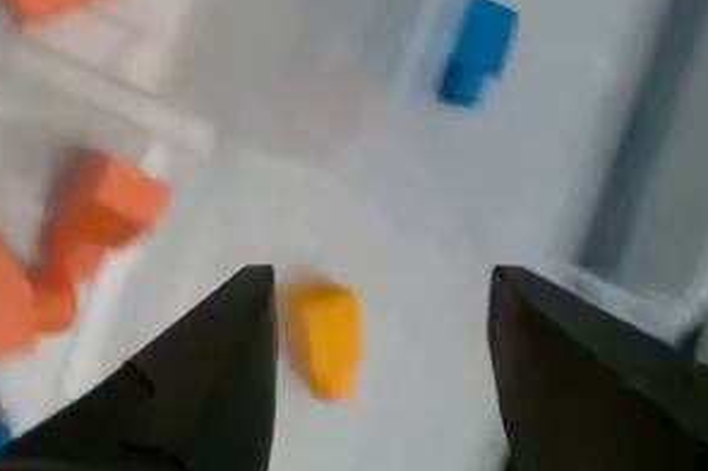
Q1. I need the width of the small yellow block. Answer in centimeters. Roughly is fine.
A1. I'd estimate 4 cm.

Q2. What is the longest measurement of the small yellow block? Answer in centimeters. Roughly is fine.
A2. About 6 cm.

